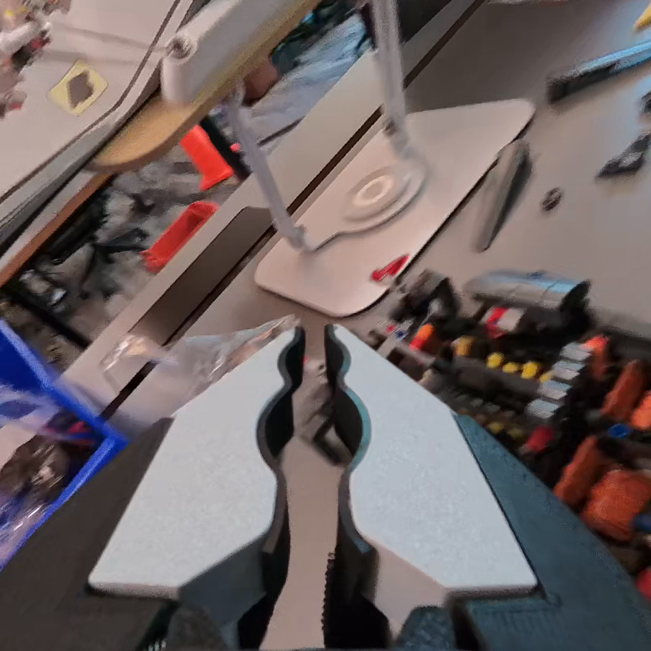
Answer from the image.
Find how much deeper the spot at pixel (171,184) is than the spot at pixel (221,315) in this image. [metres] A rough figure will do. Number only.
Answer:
3.64
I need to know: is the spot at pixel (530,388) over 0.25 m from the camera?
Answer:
No.
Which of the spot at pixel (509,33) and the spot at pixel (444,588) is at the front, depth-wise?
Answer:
spot at pixel (444,588)
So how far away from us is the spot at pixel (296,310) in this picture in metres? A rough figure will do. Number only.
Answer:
0.37
